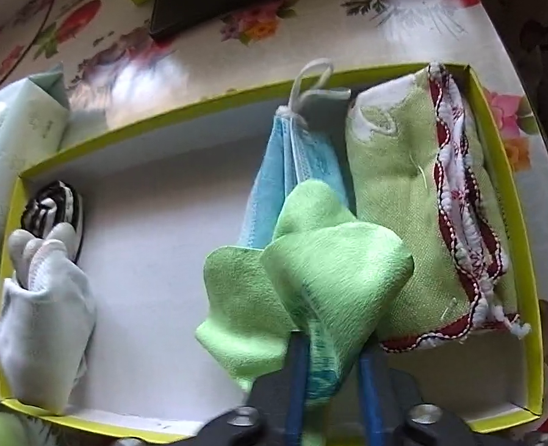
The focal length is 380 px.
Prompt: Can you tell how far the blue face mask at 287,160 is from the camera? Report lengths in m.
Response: 0.156 m

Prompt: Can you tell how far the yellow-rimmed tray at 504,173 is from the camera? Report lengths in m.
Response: 0.125 m

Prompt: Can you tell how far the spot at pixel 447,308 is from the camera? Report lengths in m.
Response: 0.114 m

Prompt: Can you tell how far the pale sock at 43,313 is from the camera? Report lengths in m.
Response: 0.153 m

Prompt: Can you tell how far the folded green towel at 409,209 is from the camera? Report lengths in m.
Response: 0.134 m

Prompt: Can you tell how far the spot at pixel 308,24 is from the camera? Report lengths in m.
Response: 0.226 m

